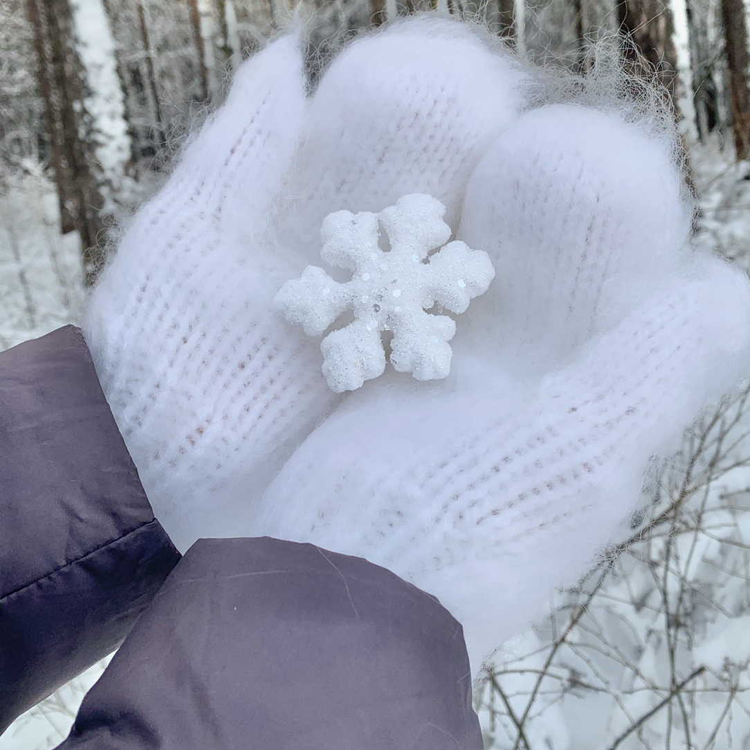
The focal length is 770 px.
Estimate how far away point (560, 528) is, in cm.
24.5
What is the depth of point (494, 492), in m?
0.243
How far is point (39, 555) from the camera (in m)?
0.237
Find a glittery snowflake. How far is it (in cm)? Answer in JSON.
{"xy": [387, 292], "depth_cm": 28.1}
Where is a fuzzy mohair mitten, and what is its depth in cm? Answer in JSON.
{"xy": [535, 385], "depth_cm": 26.6}
